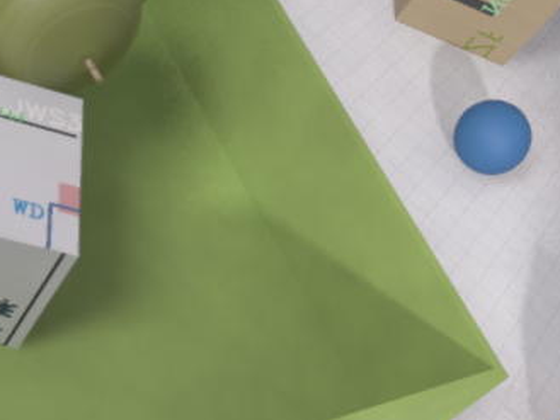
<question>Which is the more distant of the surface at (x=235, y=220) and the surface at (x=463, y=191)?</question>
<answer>the surface at (x=463, y=191)</answer>
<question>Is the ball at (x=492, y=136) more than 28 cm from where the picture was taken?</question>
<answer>yes</answer>
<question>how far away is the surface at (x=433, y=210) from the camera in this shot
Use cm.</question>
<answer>61.6 cm</answer>
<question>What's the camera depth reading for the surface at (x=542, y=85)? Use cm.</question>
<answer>73.5 cm</answer>
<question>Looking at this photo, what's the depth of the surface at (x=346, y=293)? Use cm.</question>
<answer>51.1 cm</answer>
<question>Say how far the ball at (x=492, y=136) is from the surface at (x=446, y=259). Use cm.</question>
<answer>7.1 cm</answer>
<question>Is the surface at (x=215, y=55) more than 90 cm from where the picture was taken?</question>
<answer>no</answer>
